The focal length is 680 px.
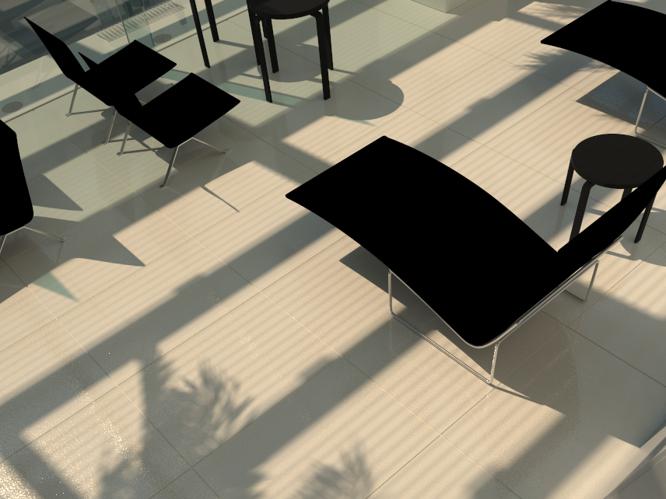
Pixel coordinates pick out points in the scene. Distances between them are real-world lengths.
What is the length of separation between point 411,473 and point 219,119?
3926mm

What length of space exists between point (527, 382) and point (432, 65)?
371 cm

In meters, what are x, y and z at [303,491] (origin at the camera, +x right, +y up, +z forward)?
(-0.16, -1.28, 3.44)

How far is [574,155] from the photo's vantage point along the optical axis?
4.60 m

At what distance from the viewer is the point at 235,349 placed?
426 cm

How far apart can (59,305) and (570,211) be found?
365cm

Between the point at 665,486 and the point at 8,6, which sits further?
the point at 8,6

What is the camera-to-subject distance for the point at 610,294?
14.3ft

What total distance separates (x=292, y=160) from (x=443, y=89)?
5.20ft

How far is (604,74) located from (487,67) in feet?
3.29

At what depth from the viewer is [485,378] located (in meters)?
3.89

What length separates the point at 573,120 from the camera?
5.83 metres

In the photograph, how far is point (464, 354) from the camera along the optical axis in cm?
407

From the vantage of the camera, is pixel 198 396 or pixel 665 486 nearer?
pixel 665 486

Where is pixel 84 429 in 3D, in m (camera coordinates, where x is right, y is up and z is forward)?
(-1.47, -1.05, 3.87)

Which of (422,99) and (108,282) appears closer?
(108,282)

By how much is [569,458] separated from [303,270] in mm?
2167

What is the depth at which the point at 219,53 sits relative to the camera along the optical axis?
23.7ft

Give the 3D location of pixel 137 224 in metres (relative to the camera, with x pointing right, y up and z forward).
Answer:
(-1.49, 0.18, 5.30)

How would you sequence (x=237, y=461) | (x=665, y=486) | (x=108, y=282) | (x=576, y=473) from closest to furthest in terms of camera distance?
(x=665, y=486) < (x=576, y=473) < (x=237, y=461) < (x=108, y=282)

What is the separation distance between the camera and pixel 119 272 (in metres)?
4.90

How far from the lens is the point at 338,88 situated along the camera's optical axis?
6530 mm

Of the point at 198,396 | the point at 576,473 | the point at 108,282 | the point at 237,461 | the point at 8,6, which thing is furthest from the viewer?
the point at 8,6
